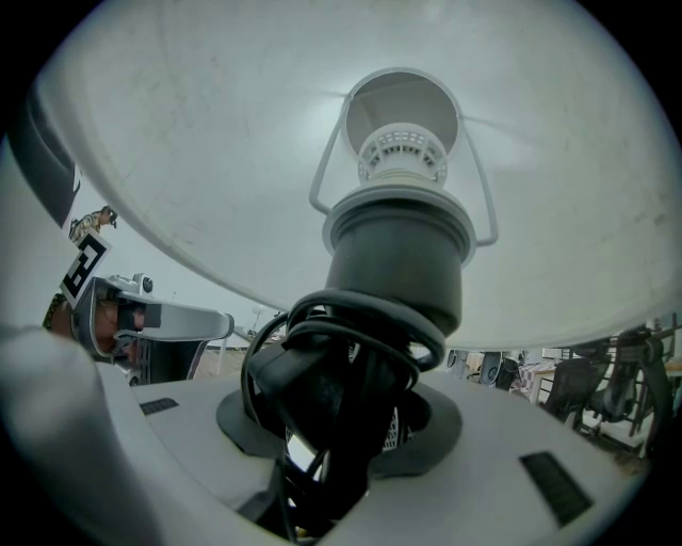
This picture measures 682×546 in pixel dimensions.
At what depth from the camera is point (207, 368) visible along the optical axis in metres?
1.674

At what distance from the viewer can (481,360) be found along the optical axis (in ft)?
7.818

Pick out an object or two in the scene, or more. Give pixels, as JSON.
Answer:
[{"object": "black cord", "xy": [352, 332]}, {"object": "lamp", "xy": [399, 250]}]

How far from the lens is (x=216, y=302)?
2.638 meters

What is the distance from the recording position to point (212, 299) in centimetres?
257.3
